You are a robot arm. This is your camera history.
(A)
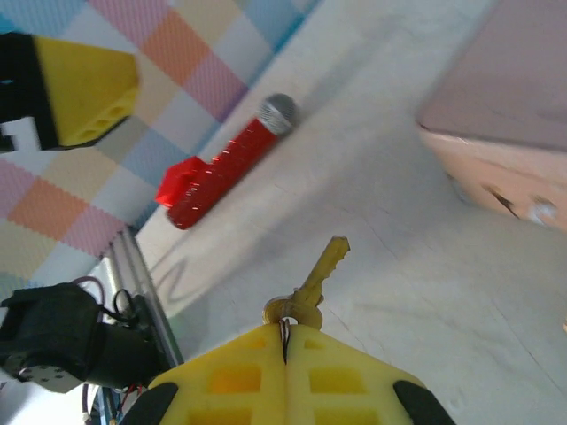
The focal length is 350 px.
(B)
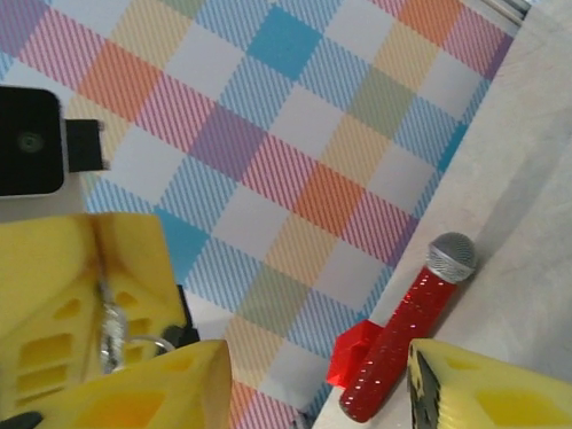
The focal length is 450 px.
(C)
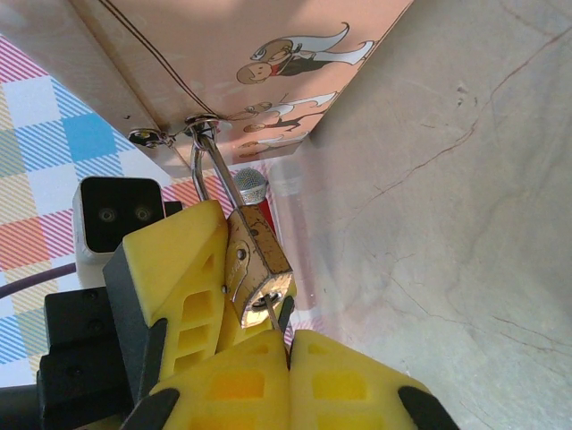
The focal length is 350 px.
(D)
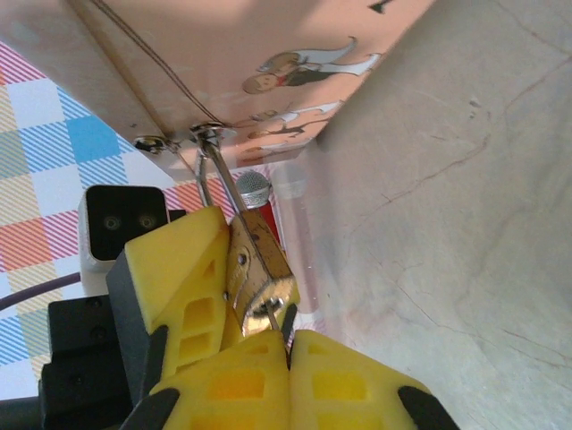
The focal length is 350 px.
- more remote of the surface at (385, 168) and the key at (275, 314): surface at (385, 168)
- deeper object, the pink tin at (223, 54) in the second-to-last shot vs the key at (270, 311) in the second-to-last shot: key
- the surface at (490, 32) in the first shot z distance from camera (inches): 8
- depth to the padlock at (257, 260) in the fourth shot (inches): 4
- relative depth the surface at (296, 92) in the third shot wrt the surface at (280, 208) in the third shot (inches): -12
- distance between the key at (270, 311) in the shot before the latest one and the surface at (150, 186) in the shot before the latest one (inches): 5
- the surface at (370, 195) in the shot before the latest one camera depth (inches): 6
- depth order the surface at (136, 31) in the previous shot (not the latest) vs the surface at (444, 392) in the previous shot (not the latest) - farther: surface at (444, 392) in the previous shot (not the latest)
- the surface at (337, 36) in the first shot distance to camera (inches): 20
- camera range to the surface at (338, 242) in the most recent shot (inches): 9
